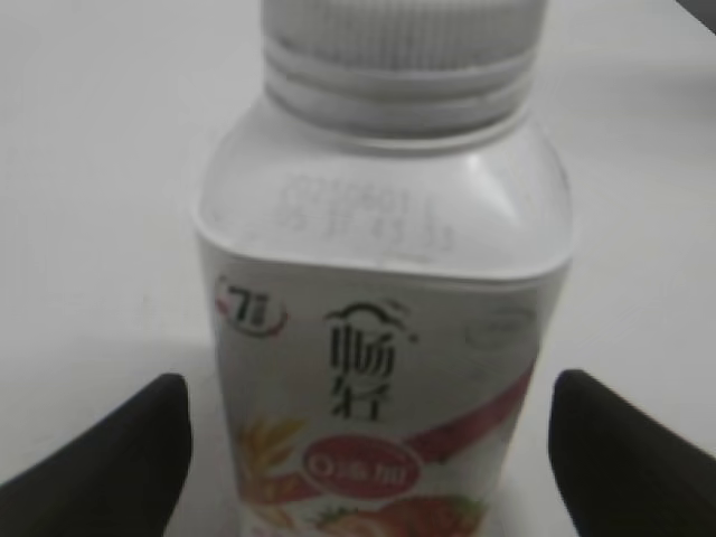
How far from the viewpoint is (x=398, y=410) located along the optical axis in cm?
8.4

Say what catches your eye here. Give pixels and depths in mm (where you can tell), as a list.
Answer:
- cap (402,27)
- bottle (380,324): 74 mm

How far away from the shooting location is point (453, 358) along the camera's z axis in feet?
0.25

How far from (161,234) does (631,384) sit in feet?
0.57

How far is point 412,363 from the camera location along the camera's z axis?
0.255 feet

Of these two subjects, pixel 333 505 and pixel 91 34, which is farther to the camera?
pixel 91 34

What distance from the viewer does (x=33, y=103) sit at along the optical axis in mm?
301

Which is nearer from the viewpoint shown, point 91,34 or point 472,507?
point 472,507

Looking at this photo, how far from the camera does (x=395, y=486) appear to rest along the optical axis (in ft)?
0.32

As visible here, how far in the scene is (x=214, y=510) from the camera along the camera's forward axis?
0.14m

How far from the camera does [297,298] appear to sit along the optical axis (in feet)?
0.24

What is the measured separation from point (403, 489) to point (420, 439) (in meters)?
0.02

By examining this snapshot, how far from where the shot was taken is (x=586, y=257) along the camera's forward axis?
20.9cm

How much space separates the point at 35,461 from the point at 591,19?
1.406 ft

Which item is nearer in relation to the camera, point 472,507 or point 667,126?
point 472,507

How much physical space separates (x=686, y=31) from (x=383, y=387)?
0.42 m

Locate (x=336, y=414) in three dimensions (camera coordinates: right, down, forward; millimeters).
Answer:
(-3, 26, 86)

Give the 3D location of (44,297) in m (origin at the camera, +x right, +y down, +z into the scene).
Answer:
(-0.107, 0.016, 0.190)
